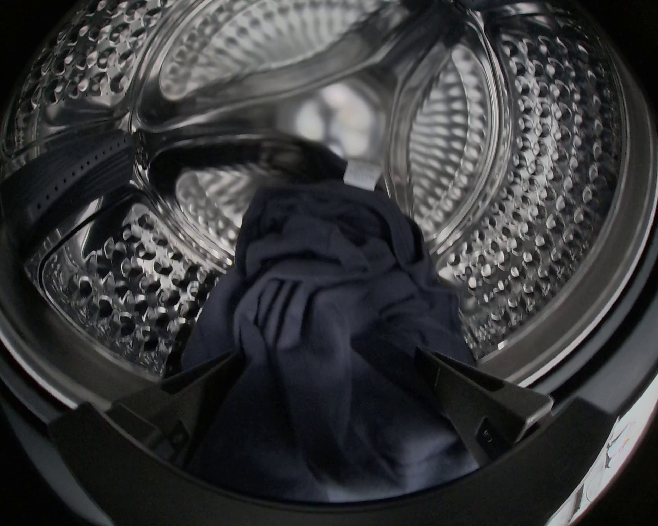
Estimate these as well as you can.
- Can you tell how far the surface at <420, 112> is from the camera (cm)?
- 13.5 centimetres
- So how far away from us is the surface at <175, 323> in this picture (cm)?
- 15.3 centimetres
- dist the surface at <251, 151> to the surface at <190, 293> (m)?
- 0.183 metres
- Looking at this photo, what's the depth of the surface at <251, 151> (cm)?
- 15.8 centimetres
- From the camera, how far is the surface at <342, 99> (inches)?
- 4.9 inches
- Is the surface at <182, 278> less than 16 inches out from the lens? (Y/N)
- Y
